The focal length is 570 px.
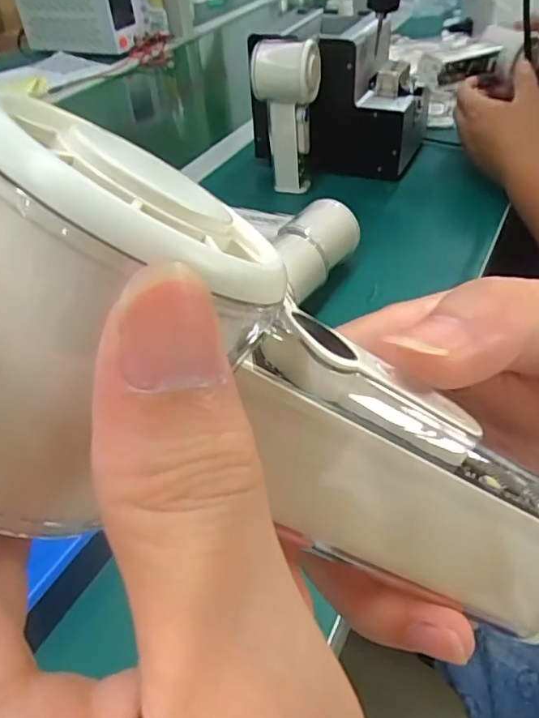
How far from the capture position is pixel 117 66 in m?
1.128

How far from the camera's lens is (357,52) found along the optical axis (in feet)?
1.921

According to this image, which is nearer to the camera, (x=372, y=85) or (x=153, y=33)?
(x=372, y=85)

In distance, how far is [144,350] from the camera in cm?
6.8

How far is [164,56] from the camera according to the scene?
3.902ft

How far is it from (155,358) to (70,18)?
4.333 feet

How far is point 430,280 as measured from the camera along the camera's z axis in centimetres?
51.0

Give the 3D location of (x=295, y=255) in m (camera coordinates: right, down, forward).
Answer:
(0.021, -0.084, 0.459)

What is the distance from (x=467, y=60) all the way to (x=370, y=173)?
0.154 m

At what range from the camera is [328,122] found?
23.87 inches

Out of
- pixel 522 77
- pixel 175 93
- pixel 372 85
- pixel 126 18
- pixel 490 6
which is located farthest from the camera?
pixel 175 93

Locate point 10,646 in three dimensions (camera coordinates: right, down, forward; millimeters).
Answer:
(-29, 32, 64)

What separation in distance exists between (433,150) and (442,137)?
45 mm

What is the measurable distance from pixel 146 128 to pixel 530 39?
32.81 inches

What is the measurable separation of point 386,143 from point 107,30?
0.796m

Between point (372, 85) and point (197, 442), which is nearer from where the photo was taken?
point (197, 442)

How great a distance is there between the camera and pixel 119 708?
6.5 cm

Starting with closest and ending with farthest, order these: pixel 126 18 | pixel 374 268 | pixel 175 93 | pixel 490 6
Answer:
pixel 374 268, pixel 490 6, pixel 126 18, pixel 175 93

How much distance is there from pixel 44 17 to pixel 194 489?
139.4 cm

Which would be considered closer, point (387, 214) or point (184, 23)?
point (387, 214)

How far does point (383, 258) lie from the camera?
522 millimetres

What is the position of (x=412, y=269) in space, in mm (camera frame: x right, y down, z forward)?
(130, -82, 516)

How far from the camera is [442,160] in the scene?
0.672m
